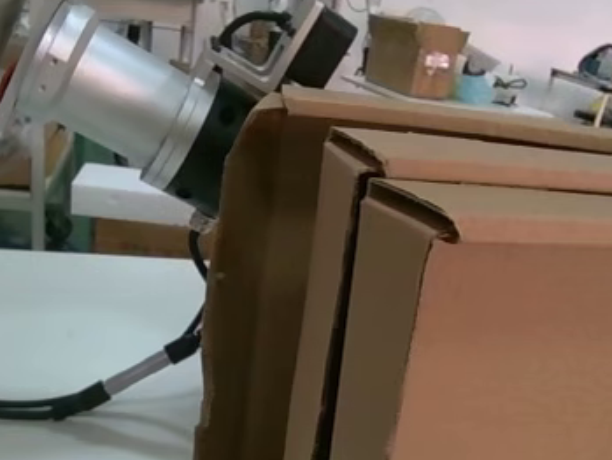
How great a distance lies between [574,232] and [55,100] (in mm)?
296

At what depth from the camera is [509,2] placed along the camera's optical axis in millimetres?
4671

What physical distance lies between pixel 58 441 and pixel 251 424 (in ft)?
0.537

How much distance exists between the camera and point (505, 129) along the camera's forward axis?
29.5 centimetres

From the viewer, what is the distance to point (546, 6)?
185.97 inches

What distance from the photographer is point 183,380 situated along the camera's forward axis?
0.534 meters

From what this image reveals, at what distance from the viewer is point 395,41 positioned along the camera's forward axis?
9.441 feet

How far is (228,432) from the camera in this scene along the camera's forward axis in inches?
14.21

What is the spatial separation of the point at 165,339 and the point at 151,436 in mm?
139

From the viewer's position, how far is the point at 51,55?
1.188ft

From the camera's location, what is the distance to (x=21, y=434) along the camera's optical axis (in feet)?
1.449

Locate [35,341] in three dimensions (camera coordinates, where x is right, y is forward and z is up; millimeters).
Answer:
(-223, 556, -92)

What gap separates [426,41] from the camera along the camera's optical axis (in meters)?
2.761

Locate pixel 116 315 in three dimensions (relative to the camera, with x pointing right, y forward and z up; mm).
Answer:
(-173, 619, -78)

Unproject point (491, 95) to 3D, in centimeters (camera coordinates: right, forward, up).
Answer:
(80.1, 305.0, 57.2)

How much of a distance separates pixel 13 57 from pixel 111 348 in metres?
0.276

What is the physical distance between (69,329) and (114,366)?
0.071m
